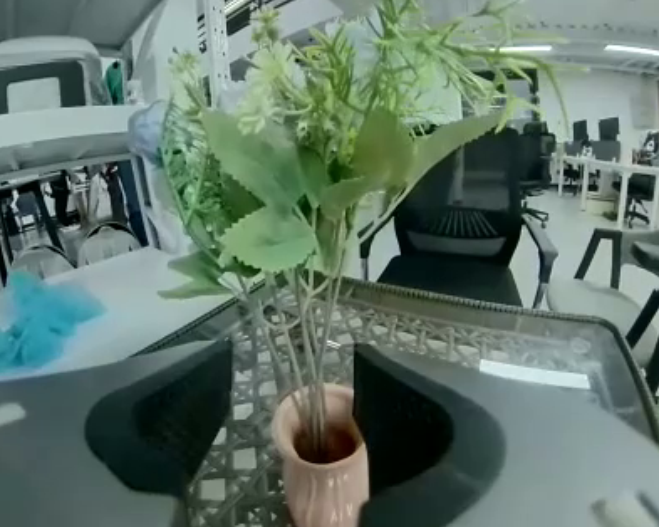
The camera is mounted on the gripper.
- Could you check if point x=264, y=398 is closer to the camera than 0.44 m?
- Yes.
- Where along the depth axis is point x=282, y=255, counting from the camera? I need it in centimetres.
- 9.3 cm.
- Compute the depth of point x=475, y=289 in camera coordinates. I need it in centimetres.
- 79.4 cm.
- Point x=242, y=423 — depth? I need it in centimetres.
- 24.0 cm.
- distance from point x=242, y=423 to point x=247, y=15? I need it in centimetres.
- 478.8 cm.
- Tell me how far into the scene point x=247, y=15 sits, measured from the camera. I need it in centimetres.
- 266.4 cm.
